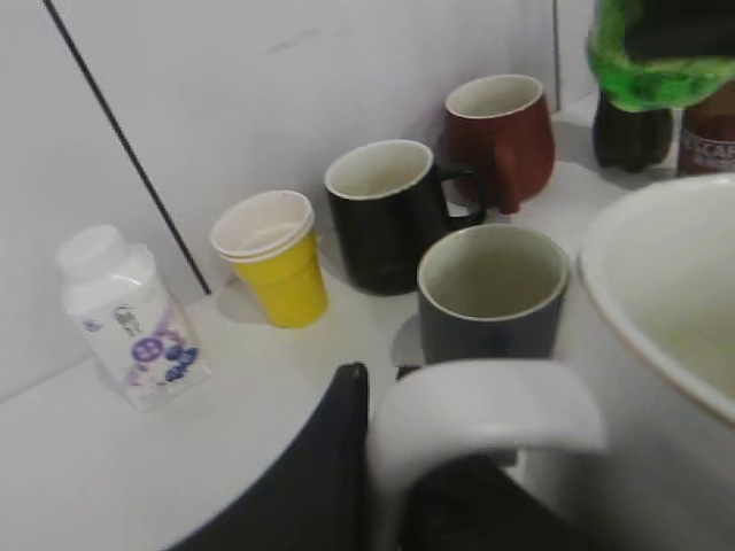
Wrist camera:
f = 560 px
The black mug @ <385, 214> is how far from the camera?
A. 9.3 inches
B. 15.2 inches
B. 15.2 inches
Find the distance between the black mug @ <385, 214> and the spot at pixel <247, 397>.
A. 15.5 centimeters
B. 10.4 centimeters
A. 15.5 centimeters
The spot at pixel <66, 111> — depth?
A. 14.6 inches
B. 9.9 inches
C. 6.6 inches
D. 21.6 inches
A. 14.6 inches
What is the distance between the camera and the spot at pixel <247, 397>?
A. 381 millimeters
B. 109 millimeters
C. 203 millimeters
A. 381 millimeters
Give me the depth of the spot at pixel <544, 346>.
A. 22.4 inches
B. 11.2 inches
B. 11.2 inches
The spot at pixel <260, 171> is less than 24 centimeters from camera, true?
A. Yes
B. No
B. No
